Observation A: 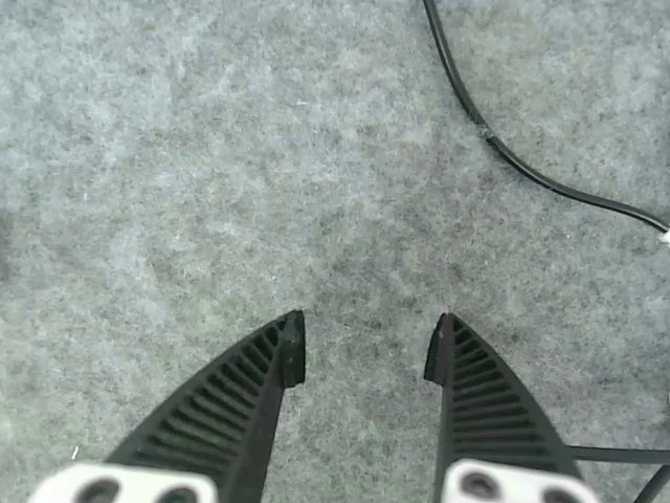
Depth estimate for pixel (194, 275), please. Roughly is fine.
In this image, the depth of pixel (194, 275) is roughly 157mm.
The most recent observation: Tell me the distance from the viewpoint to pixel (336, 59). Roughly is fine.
The z-distance from the camera to pixel (336, 59) is 167mm.
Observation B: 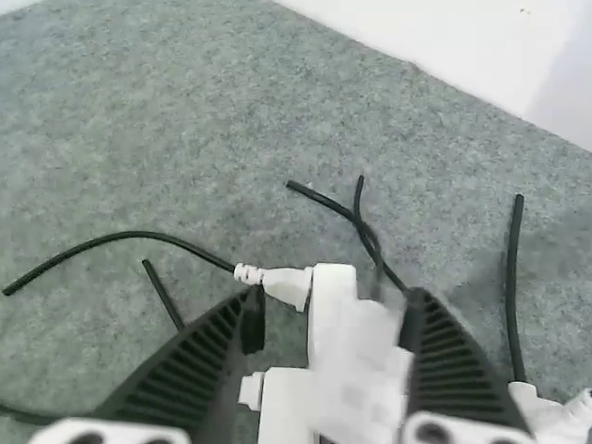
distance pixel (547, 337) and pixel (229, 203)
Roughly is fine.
The distance from pixel (547, 337) to pixel (229, 203) is 184mm.
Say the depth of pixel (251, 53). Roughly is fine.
Measured from the camera, pixel (251, 53) is 359mm away.
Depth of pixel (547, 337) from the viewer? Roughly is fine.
The z-distance from the camera to pixel (547, 337) is 212mm.
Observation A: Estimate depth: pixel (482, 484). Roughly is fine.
Seen from the camera, pixel (482, 484) lies at a depth of 76mm.
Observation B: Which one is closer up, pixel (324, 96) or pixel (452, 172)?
Of pixel (324, 96) and pixel (452, 172), the camera is closer to pixel (452, 172).
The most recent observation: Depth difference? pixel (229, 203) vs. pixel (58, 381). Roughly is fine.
How much farther pixel (229, 203) is than pixel (58, 381) from the camera: 64mm.
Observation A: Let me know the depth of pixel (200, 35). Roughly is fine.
The range from the camera to pixel (200, 35) is 166mm.
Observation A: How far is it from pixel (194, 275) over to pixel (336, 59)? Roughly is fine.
The distance of pixel (194, 275) from pixel (336, 59) is about 89mm.
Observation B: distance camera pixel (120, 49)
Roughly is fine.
Pixel (120, 49) is at a depth of 360mm.
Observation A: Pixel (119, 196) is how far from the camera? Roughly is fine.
Measured from the camera, pixel (119, 196) is 159mm away.
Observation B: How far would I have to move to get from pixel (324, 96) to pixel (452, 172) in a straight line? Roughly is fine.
Straight-line distance, pixel (324, 96) to pixel (452, 172): 114mm.
